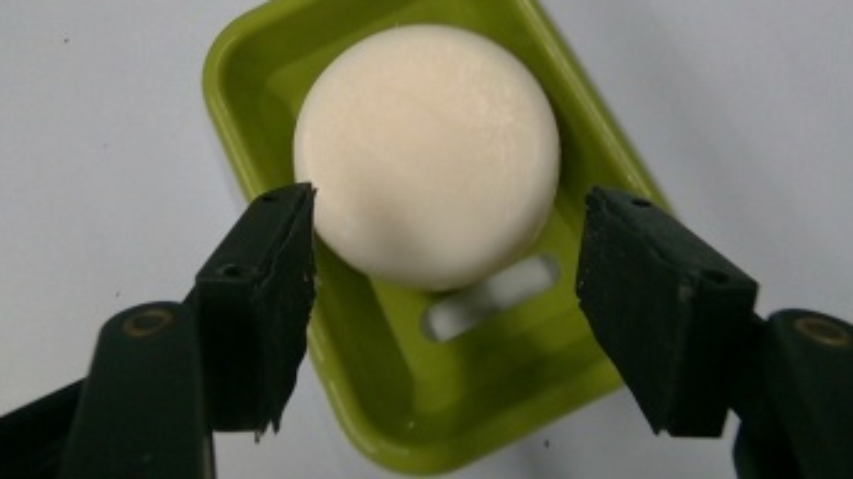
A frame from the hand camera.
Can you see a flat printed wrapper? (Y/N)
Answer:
N
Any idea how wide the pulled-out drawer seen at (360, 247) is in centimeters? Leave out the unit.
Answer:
no pulled-out drawer visible
Determine whether the round white soap bar seen at (428, 151) is narrower than 3 centimetres. (Y/N)
Answer:
N
Give a pixel on a green soap dish, and its distance along the optical axis in centimeters.
Answer:
(280, 72), 16 centimetres
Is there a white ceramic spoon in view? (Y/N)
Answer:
N
